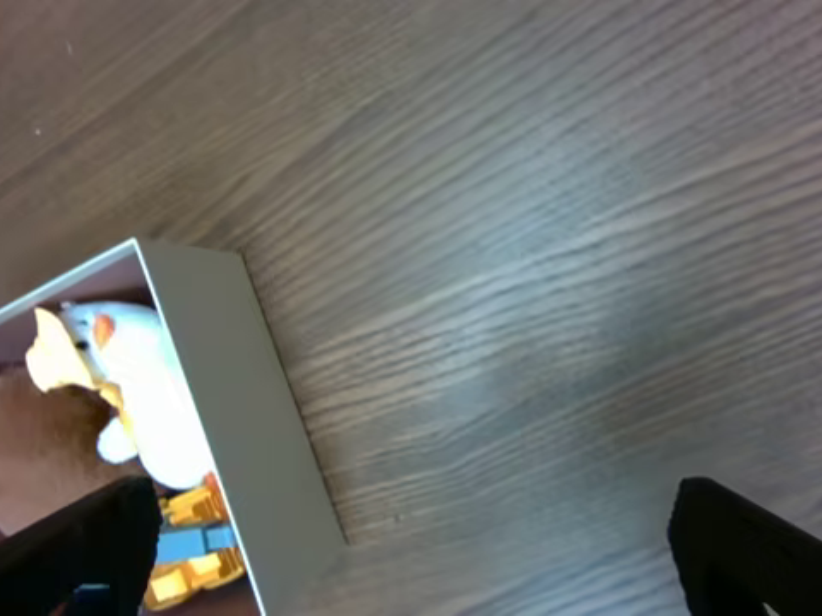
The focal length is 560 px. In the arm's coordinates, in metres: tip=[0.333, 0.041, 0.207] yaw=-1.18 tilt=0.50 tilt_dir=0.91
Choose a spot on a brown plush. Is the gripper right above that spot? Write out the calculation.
Brown plush: at (40, 467)
Going straight down, the gripper lands at: (511, 370)
Gap right in the image: about -0.248 m
Gap up in the image: about -0.055 m
Image right, in the arm's axes = (cos(yaw), sin(yaw)) = (cos(-1.18), sin(-1.18)) = (0.381, -0.925)
Image up, in the arm's axes = (-sin(yaw), cos(yaw)) = (0.925, 0.381)
Move = gap right * image right + gap up * image up = -0.248 * (0.381, -0.925) + (-0.055) * (0.925, 0.381) = (-0.145, 0.208) m
New position = tip + move = (0.333, 0.041) + (-0.145, 0.208) = (0.188, 0.249) m
Length of the move = sqrt((-0.145)^2 + 0.208^2) = 0.254 m
Lined up (within 0.02 m)? 0.254 >= 0.02, so no
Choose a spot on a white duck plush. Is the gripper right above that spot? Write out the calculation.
White duck plush: at (115, 331)
Going straight down, the gripper lands at: (511, 370)
Gap right in the image: about -0.211 m
Gap up in the image: about 0.021 m
Image right, in the arm's axes = (cos(yaw), sin(yaw)) = (cos(-1.18), sin(-1.18)) = (0.381, -0.925)
Image up, in the arm's axes = (-sin(yaw), cos(yaw)) = (0.925, 0.381)
Move = gap right * image right + gap up * image up = -0.211 * (0.381, -0.925) + 0.021 * (0.925, 0.381) = (-0.061, 0.203) m
New position = tip + move = (0.333, 0.041) + (-0.061, 0.203) = (0.272, 0.244) m
Length of the move = sqrt((-0.061)^2 + 0.203^2) = 0.212 m
Lined up (within 0.02 m)? 0.212 >= 0.02, so no
